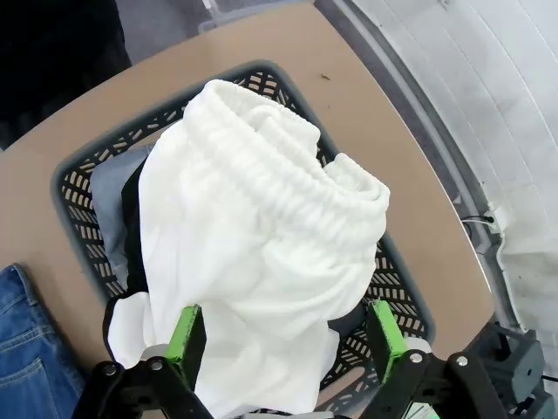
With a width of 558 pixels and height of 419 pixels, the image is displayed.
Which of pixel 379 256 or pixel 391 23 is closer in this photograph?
pixel 379 256

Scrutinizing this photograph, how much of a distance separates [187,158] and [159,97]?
27.2cm

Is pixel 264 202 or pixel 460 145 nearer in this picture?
pixel 264 202

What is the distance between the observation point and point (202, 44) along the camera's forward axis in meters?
0.382

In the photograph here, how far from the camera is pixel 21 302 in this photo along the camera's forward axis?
0.867 feet

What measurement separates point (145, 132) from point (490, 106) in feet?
4.742

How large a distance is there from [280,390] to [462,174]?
1.640 metres

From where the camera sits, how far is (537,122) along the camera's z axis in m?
0.951

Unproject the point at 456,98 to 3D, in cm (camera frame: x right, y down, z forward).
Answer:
(86.5, -54.4, 129.5)

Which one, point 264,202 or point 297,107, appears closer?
point 264,202

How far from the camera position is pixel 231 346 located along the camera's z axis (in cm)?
16.5

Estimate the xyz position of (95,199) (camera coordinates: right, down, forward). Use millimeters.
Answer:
(-150, -9, 230)

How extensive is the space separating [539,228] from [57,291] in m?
1.723

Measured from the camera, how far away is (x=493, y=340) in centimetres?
128.2

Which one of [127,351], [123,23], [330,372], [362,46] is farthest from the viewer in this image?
[362,46]

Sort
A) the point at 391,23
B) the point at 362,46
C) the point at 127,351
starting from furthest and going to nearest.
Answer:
the point at 362,46
the point at 391,23
the point at 127,351

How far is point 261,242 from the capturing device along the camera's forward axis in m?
0.134

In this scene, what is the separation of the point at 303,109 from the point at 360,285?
0.164m

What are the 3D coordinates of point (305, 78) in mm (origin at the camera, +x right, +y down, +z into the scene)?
(37, -178, 403)

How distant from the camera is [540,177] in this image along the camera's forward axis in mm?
1046

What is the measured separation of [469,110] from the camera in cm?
125.7

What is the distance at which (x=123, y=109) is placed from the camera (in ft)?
1.146

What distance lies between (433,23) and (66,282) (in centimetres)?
161.2
